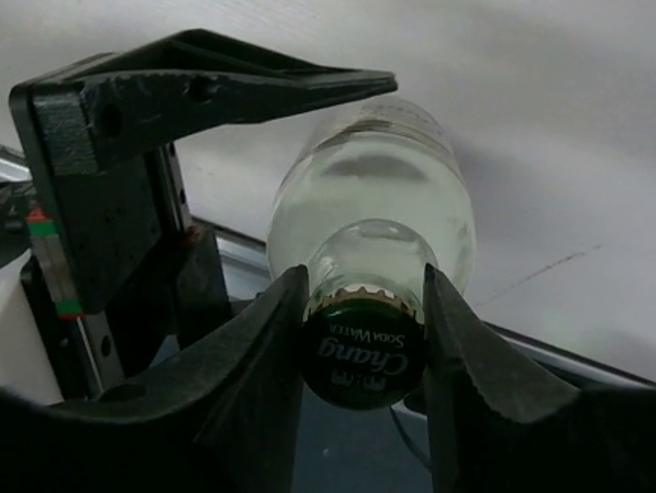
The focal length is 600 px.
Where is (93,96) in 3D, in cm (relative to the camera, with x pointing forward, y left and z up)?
(14.2, 5.5, 3.5)

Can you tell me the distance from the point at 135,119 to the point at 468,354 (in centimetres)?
11.1

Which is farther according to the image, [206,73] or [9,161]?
[9,161]

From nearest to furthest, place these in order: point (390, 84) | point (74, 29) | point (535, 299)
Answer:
1. point (390, 84)
2. point (74, 29)
3. point (535, 299)

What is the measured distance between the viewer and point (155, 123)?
16.4 centimetres

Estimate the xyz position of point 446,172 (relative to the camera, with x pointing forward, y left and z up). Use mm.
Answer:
(186, -38, 24)

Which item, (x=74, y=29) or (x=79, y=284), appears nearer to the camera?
(x=79, y=284)

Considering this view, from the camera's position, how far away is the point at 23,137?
14.3 centimetres

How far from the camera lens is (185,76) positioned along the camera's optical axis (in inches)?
6.62

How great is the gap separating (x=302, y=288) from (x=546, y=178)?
305 millimetres

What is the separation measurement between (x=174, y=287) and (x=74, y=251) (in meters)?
0.061

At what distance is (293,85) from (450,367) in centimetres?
12.9

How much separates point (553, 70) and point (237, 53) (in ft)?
0.784

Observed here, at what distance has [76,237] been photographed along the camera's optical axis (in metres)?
0.160

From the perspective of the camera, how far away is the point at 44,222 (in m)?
0.156

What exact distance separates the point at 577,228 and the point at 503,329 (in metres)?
0.095

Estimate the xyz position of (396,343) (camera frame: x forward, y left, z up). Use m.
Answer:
(0.095, -0.011, -0.015)

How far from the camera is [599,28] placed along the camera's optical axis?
35.9 centimetres

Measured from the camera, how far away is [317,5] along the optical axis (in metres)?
0.376

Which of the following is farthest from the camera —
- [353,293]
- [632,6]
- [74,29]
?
[74,29]

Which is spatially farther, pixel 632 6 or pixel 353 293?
pixel 632 6

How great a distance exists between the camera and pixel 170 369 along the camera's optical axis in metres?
0.090

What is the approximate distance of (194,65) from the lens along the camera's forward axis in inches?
8.04
